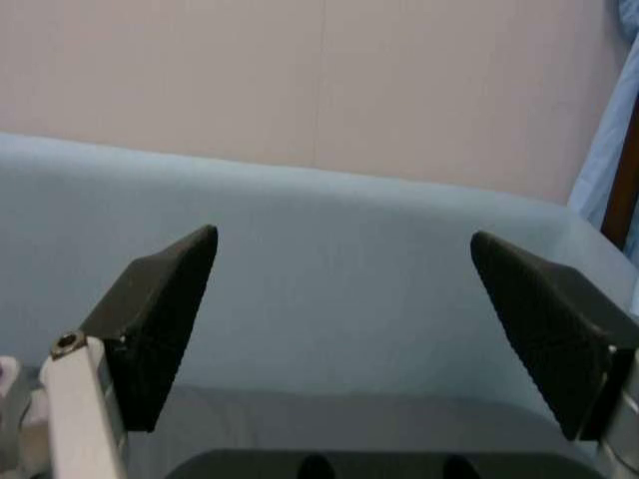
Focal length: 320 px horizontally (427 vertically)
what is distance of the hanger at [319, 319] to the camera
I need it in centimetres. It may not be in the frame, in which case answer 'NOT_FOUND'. NOT_FOUND
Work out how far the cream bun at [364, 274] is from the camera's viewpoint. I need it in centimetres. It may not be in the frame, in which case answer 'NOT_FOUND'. NOT_FOUND
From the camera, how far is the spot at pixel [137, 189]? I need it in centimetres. Approx. 34.9 cm.
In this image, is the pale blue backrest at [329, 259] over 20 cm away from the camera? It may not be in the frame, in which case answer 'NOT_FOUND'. Yes.
